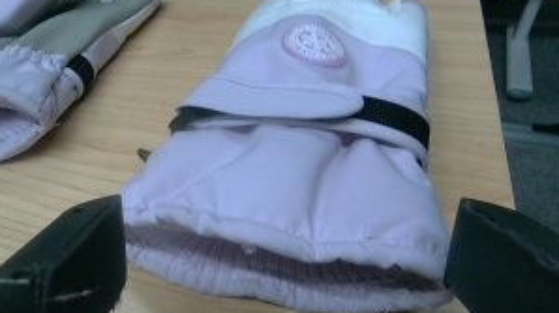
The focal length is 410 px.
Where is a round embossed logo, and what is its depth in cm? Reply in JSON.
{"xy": [310, 44], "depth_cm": 17.7}
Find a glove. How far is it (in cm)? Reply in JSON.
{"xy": [282, 214], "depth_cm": 10.2}
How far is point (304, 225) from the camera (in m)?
0.099
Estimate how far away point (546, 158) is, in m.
1.054
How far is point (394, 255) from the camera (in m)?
0.094
